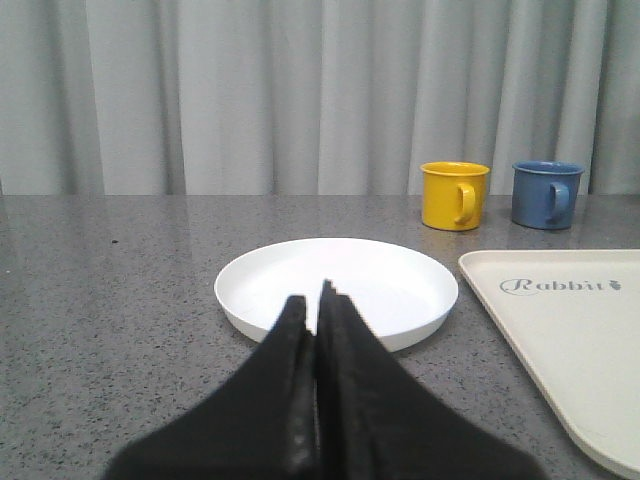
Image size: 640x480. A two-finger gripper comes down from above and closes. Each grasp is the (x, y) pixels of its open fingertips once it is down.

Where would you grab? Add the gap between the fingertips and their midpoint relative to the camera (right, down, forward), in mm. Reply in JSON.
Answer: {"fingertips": [[225, 349], [266, 330]], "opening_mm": 33, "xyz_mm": [-49, 80, 323]}

